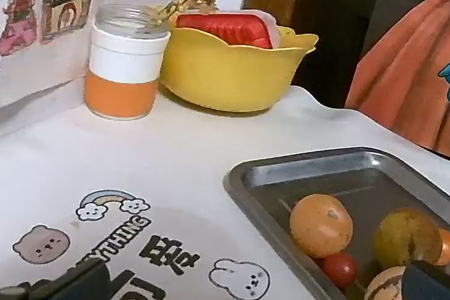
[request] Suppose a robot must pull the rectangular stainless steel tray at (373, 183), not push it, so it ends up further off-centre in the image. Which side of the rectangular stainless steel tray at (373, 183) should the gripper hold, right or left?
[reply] right
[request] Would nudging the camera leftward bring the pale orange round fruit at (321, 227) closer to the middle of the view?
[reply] no
